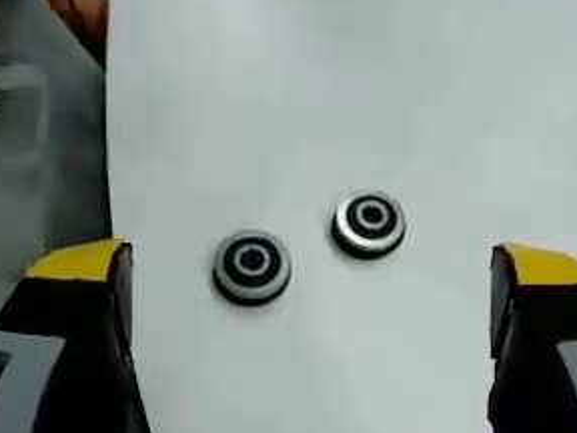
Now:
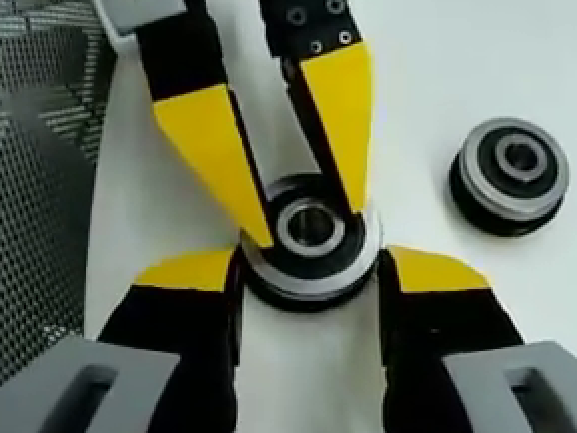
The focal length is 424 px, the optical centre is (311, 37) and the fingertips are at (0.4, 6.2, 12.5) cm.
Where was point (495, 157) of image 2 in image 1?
[356, 214]
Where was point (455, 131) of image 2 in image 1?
[335, 194]
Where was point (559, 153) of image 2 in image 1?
[399, 209]
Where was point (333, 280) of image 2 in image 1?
[267, 287]
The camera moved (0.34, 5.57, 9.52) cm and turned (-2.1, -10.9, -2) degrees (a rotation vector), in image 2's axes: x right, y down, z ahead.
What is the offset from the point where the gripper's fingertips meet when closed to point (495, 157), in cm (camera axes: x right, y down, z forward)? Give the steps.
Match in image 1: (356, 214)
Lens distortion: too large to triangulate
Depth by eye ≈ 13.1 cm
Right of the camera ≈ 6.3 cm
Down from the camera ≈ 4.1 cm
From the fingertips = (right, down, depth) − fingertips = (6.3, 4.1, 13.1) − (0.4, 6.2, 12.5) = (5.9, -2.1, 0.6) cm
Between the fingers? no
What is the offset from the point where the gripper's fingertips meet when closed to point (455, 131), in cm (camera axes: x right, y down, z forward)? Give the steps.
Match in image 1: (335, 194)
Lens distortion: too large to triangulate
Depth by eye ≈ 16.6 cm
Right of the camera ≈ 6.0 cm
Down from the camera ≈ 3.9 cm
From the fingertips = (right, down, depth) − fingertips = (6.0, 3.9, 16.6) − (0.4, 6.2, 12.5) = (5.6, -2.3, 4.1) cm
Between the fingers? no
